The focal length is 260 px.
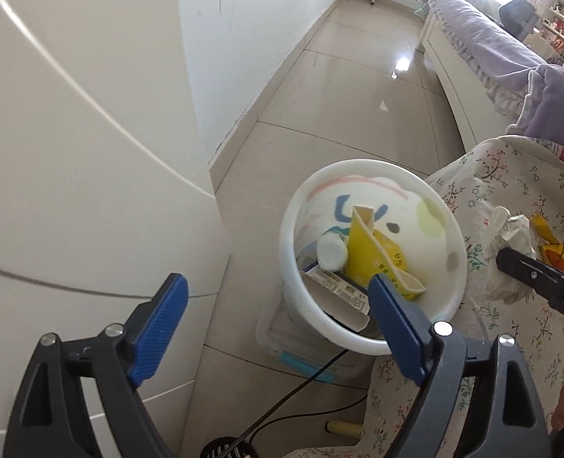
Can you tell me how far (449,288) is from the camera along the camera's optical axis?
0.207 meters

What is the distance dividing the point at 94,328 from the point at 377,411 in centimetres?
29.6

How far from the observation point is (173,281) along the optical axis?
98 millimetres

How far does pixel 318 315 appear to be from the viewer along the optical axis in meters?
0.181

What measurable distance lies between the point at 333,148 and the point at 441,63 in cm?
87.3

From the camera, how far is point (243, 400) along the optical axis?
395mm

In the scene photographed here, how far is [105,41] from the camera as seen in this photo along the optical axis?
7.5 cm

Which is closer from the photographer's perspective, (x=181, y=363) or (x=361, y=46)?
(x=181, y=363)

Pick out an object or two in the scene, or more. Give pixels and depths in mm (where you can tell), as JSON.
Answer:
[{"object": "white bottle", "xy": [332, 251], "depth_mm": 277}, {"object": "bin", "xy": [446, 281], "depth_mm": 217}, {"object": "black cable", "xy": [282, 401]}, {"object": "white cabinet", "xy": [79, 156], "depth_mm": 90}, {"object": "yellow carton", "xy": [371, 256], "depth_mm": 264}, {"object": "clear plastic box", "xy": [288, 347]}]

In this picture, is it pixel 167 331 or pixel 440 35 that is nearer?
pixel 167 331

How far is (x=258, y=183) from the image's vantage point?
23.83 inches

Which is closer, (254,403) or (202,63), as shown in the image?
(202,63)

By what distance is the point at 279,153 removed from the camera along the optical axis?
653mm

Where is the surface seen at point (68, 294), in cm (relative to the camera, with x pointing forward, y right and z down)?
(9.7, -11.2, 3.8)

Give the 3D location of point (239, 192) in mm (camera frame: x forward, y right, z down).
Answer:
(589, -100, -84)

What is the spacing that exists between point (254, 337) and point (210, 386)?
130 millimetres

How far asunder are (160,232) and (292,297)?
120 millimetres

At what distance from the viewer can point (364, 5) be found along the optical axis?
1.653 metres
